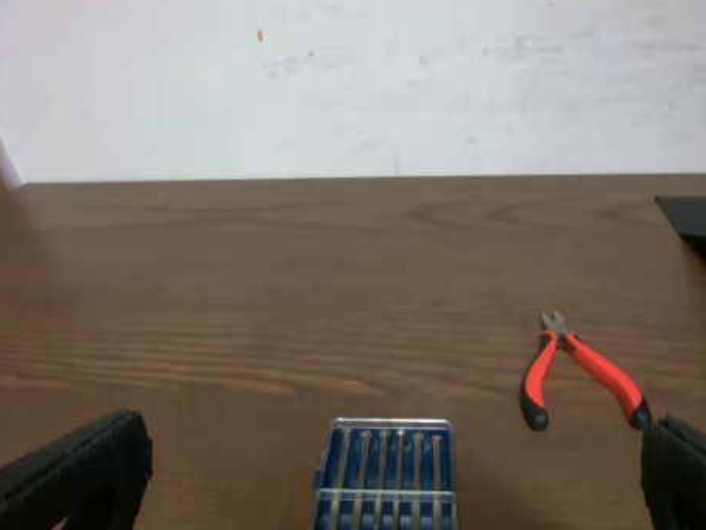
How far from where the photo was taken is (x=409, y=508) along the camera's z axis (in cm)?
24.7

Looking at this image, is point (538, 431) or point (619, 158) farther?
point (619, 158)

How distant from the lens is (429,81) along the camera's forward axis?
1.814ft

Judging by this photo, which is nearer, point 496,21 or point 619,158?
point 496,21

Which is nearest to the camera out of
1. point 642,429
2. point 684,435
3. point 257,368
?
point 684,435

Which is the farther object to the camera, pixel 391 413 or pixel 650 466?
pixel 391 413

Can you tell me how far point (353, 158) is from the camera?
61.8cm

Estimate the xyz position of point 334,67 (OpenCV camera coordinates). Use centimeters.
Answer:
(-2.0, -21.9, 56.4)

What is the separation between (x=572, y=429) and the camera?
283 mm

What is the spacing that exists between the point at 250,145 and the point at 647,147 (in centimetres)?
46.8

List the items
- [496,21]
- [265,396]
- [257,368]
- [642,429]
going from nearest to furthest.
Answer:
[642,429]
[265,396]
[257,368]
[496,21]

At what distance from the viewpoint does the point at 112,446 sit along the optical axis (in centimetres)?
8.8

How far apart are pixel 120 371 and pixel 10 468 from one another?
12.83 inches

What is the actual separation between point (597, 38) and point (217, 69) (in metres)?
0.42

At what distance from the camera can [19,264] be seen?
52.8 cm

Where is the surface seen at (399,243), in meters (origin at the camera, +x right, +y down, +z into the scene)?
(0.046, -0.020, 0.485)

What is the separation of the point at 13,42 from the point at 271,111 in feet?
1.01

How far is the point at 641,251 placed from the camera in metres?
0.43

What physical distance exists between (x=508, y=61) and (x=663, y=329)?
1.071 feet

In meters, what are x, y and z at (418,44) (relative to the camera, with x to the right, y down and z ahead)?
(0.071, -0.236, 0.535)

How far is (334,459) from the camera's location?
28.0 cm

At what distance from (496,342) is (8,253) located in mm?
500

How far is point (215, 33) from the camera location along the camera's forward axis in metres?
0.57
